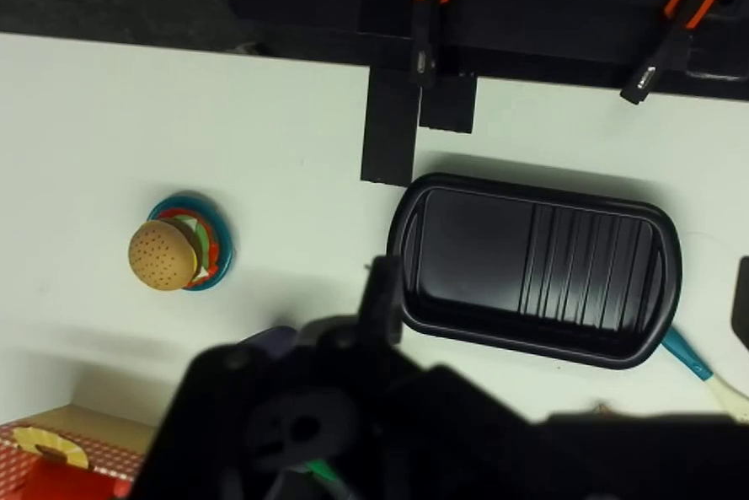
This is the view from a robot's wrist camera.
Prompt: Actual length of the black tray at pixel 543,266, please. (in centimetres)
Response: 25.8 centimetres

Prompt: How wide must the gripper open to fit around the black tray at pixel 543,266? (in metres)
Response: 0.152 metres

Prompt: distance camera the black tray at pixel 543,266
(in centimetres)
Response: 57.5 centimetres

